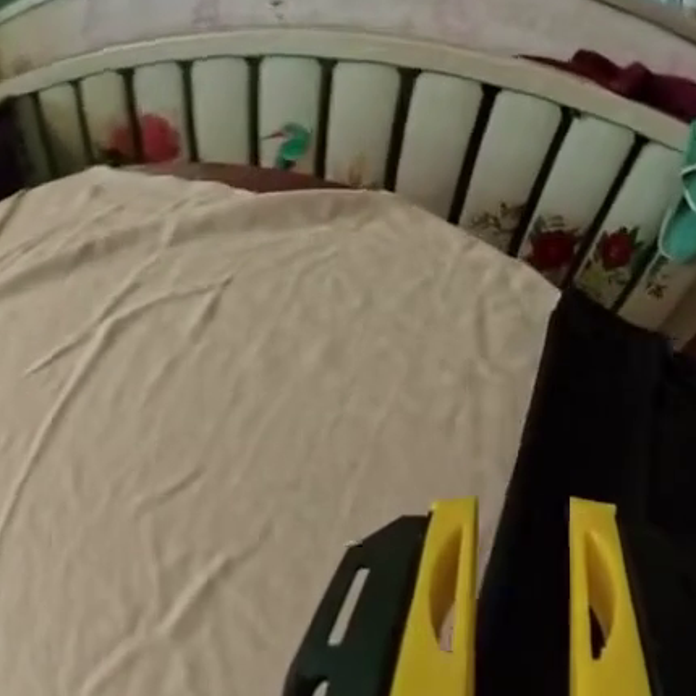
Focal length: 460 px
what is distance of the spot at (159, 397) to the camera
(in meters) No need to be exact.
About 0.28 m

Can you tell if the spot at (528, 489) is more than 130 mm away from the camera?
Yes

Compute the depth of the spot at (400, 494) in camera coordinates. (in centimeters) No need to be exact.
About 23 cm

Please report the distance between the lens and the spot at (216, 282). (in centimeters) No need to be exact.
About 34 cm

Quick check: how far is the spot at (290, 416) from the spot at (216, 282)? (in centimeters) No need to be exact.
About 13 cm

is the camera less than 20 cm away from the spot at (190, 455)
No

